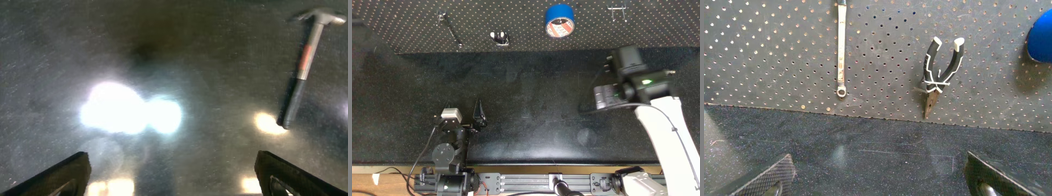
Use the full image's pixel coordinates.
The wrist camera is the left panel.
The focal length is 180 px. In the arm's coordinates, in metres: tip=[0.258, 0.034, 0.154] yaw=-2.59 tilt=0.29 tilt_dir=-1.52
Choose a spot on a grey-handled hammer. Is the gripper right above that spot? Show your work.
Grey-handled hammer: pixel (302, 71)
Going straight down, the gripper lands at: (159, 95)
Error right in the image ≈ 0.218 m
Error up in the image ≈ 0.035 m
Image right, in the arm's axes = (cos(yaw), sin(yaw)) = (cos(-2.59), sin(-2.59)) = (-0.852, -0.524)
Image up, in the arm's axes = (-sin(yaw), cos(yaw)) = (0.524, -0.852)
Move = error right × image right + error up × image up = 0.218 × (-0.852, -0.524) + 0.035 × (0.524, -0.852) = (-0.167, -0.144) m
Goal = tip + move = (0.258, 0.034) + (-0.167, -0.144) = (0.091, -0.110) m
Distance to move = √((-0.167)² + (-0.144)²) = 0.221 m
Lined up (within 0.02 m)? 0.221 ≥ 0.02, so no
